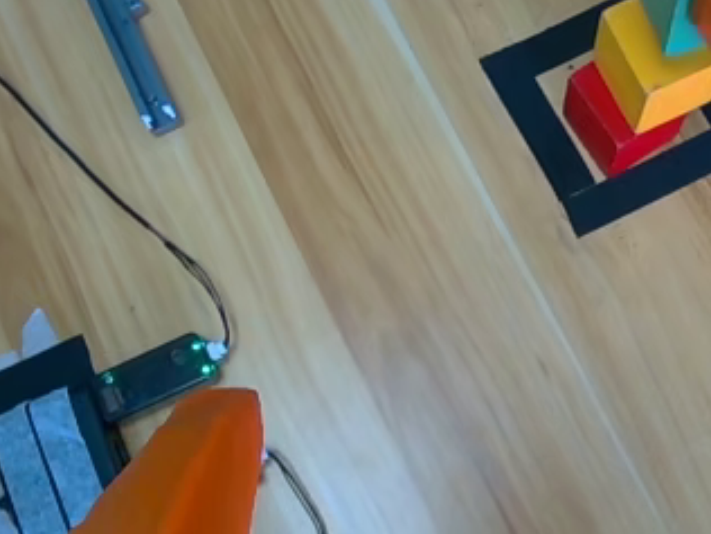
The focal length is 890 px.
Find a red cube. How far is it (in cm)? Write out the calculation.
Pixel: (595, 113)
Edge pixels: (565, 98), (653, 152)
Span in the image = √((653 - 565)² + (152 - 98)²) = 103 px
True span ≈ 4.8 cm
Depth = focal length · true span / span in the image = 890 · 4.8 / 103 = 41.5 cm
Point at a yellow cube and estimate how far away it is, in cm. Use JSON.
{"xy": [658, 89], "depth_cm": 34.2}
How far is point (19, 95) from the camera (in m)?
0.43
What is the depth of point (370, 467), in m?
0.40
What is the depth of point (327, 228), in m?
0.42
